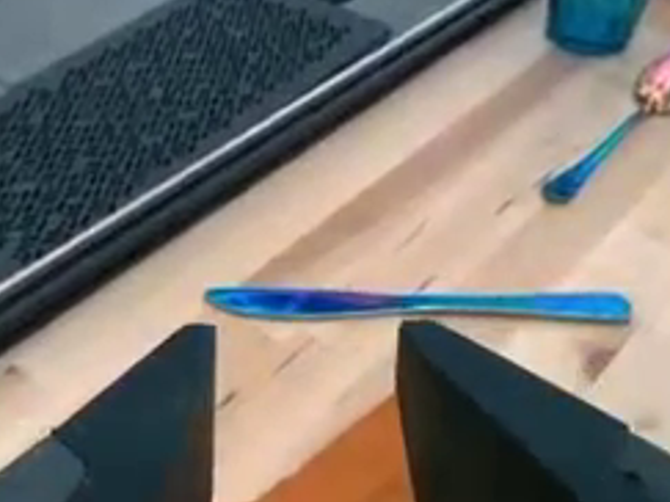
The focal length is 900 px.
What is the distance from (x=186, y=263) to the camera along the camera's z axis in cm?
50.2

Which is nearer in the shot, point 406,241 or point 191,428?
point 191,428

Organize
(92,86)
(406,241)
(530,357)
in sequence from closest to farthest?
(530,357), (406,241), (92,86)

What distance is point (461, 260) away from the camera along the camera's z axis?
1.714 feet

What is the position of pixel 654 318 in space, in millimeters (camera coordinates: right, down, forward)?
(168, 35, 499)

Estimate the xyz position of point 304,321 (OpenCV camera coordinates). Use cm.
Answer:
(-1.7, 3.7, 47.8)

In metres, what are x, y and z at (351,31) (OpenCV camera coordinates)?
(0.016, -0.247, 1.003)

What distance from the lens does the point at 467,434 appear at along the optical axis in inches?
3.41

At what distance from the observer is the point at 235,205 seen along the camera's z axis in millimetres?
542

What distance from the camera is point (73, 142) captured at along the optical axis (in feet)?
2.67

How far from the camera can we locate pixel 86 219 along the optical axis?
740 millimetres

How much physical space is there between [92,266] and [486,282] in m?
0.22

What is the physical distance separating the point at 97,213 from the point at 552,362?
0.42m

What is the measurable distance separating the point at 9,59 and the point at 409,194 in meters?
1.70

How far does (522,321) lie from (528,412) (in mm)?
417

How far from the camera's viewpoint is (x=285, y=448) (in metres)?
0.42

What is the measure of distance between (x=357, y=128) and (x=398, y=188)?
68 mm

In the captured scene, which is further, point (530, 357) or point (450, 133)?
point (450, 133)

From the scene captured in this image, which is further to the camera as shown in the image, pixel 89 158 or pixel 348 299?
pixel 89 158

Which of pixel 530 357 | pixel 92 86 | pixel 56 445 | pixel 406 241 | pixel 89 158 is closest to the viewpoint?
pixel 56 445

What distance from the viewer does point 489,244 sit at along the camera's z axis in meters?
0.53

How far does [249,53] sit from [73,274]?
1.762ft

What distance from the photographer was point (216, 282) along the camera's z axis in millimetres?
493
